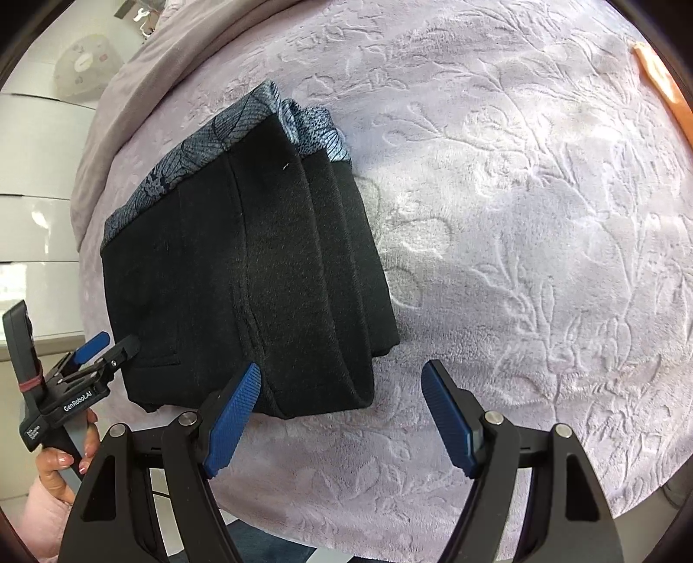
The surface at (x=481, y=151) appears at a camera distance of thirteen centimetres.
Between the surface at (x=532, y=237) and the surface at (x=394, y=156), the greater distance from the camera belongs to the surface at (x=394, y=156).
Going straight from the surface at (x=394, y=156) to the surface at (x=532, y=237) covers ten centimetres.
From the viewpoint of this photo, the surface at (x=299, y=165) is thirteen centimetres away.
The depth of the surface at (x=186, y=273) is seventeen centimetres.
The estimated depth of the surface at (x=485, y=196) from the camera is thirteen centimetres.
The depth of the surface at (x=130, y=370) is nineteen centimetres.
